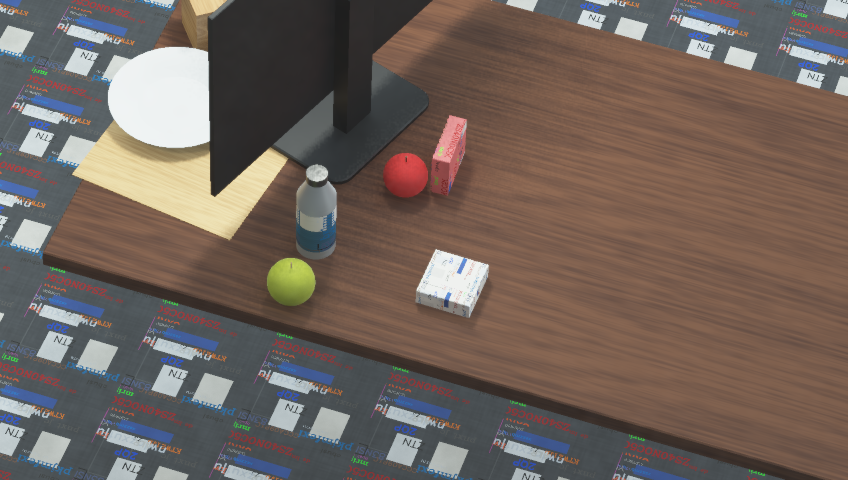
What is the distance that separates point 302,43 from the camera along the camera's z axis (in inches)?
197.53

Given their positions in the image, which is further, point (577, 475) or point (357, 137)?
point (577, 475)

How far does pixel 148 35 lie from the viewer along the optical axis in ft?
21.171

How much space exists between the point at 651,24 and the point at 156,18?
0.873 m

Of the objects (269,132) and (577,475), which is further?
(577,475)

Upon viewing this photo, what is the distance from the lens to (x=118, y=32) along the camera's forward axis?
6.455 m

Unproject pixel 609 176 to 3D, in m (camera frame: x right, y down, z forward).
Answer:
(0.262, -0.090, 5.196)

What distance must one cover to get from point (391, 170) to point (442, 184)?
77 mm

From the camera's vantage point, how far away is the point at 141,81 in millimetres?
5270

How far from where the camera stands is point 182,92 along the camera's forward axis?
526.4 centimetres

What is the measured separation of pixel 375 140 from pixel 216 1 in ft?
1.017

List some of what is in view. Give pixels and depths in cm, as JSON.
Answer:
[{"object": "plate", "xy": [163, 97], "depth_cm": 525.7}, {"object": "box", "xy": [452, 283], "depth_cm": 502.6}]

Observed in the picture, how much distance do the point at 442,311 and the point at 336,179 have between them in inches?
10.61

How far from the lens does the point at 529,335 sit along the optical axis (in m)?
5.005

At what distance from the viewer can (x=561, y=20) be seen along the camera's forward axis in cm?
538.9

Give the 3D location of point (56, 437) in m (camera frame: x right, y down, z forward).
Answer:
(-0.586, 0.315, 5.878)

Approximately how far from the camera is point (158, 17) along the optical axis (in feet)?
21.266
